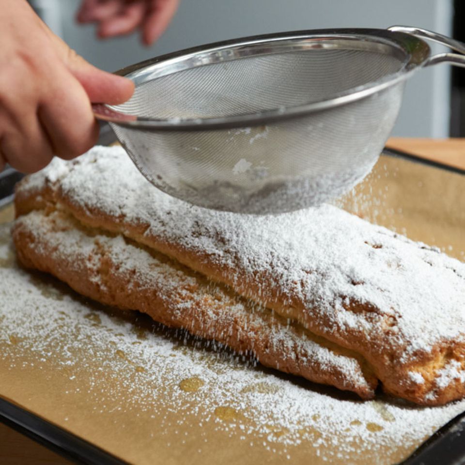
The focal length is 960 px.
Find the distance between the fine mesh screen at pixel x=276, y=143 and the camera. (in millimetres)
527 mm

